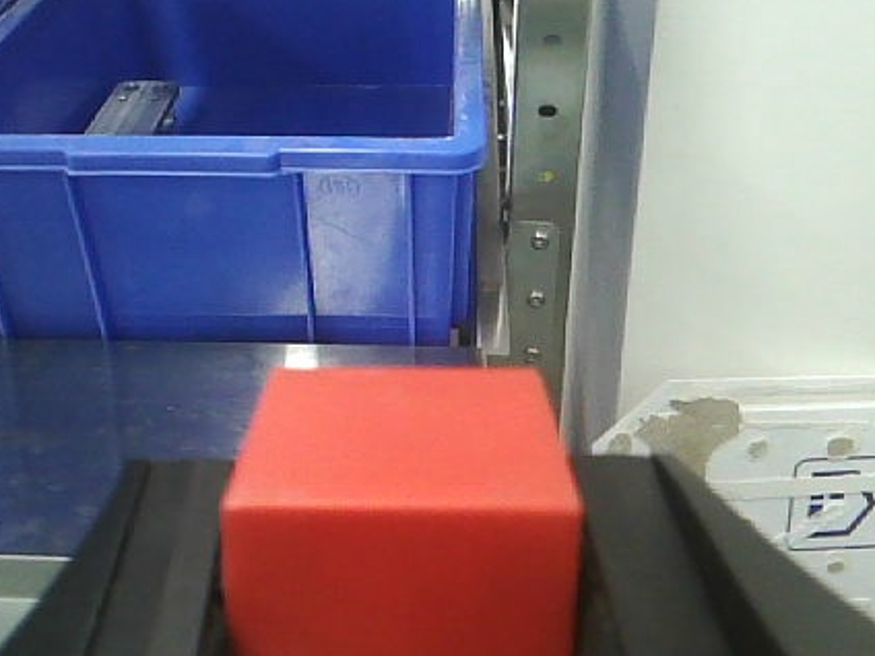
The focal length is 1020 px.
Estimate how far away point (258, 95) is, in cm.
101.7
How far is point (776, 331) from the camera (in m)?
0.857
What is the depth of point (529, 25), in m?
0.690
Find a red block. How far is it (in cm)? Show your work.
Pixel: (403, 494)
Endpoints: (221, 573), (578, 573)
Apparent size = 578 − 221 = 357 px
True size ≈ 3.0 cm
Distance from the camera = focal length × true size ÷ apparent size = 1020 × 3.0 ÷ 357 = 8.6 cm
